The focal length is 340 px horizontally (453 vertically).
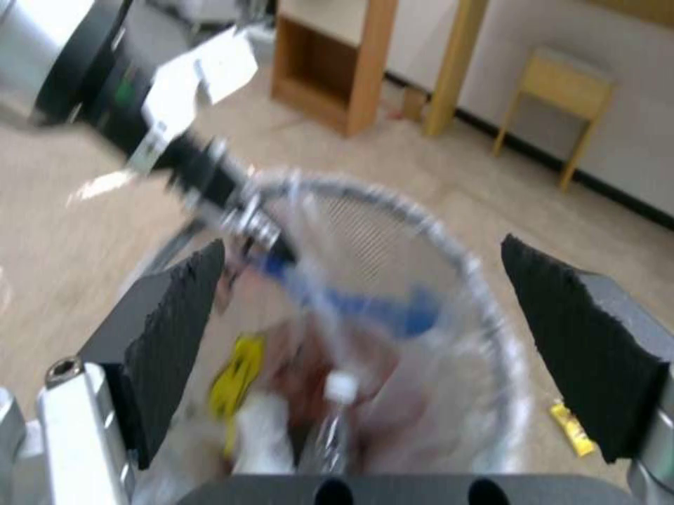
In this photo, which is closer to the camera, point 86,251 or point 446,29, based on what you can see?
point 86,251

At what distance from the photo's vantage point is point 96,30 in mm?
192

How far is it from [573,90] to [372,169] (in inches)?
38.24

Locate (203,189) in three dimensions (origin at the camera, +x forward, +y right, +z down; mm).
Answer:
(229, -90, -33)

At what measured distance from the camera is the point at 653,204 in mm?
1623

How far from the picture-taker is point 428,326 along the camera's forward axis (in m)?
0.285

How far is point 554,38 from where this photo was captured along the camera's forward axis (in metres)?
1.682

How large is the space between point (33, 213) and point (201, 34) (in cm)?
155.4

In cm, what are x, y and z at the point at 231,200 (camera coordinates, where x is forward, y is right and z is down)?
(24.5, -7.6, -2.9)

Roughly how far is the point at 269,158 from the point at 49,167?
1.981 feet

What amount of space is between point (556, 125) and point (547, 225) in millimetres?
673

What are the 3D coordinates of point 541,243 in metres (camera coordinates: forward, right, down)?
(1.226, 0.730, -0.032)

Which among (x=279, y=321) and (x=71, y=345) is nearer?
(x=279, y=321)

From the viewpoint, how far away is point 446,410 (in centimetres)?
23.8

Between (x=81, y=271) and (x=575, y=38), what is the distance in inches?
81.72

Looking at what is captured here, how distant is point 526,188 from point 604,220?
0.342 meters

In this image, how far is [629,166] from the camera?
1.644 m

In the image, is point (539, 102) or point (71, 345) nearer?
point (71, 345)

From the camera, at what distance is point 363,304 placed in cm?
32.1

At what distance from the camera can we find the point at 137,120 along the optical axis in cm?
21.1

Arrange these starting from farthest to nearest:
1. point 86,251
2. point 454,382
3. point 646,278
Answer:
1. point 646,278
2. point 86,251
3. point 454,382

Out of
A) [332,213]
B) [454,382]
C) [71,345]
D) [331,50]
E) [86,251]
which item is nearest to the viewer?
[454,382]

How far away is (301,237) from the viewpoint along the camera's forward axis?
30.6 cm
